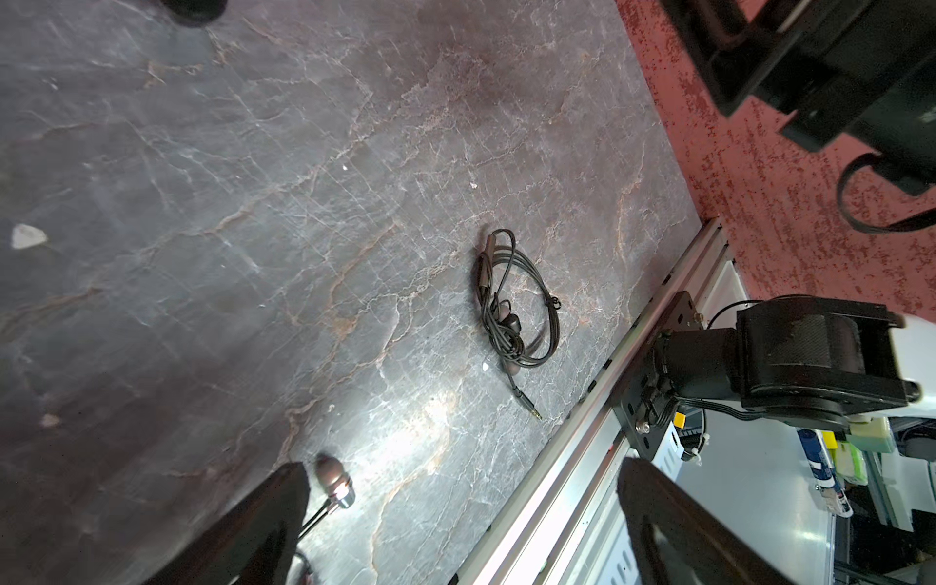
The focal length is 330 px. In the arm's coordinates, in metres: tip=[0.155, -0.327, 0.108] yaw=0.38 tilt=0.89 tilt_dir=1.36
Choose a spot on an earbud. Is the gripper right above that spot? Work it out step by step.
Earbud: pixel (332, 481)
Going straight down, the gripper lands at: (358, 429)
Offset right in the picture ≈ -0.011 m
Offset up in the picture ≈ -0.022 m
Picture right, in the arm's axes = (cos(yaw), sin(yaw)) = (cos(0.38), sin(0.38)) = (0.929, 0.371)
Picture up, in the arm's axes = (-sin(yaw), cos(yaw)) = (-0.371, 0.929)
Move = offset right × picture right + offset up × picture up = -0.011 × (0.929, 0.371) + (-0.022) × (-0.371, 0.929) = (-0.002, -0.025) m
Goal = tip + move = (0.155, -0.327) + (-0.002, -0.025) = (0.153, -0.352) m
Distance to move = √((-0.002)² + (-0.025)²) = 0.025 m
Lined up (within 0.02 m)? 0.025 ≥ 0.02, so no
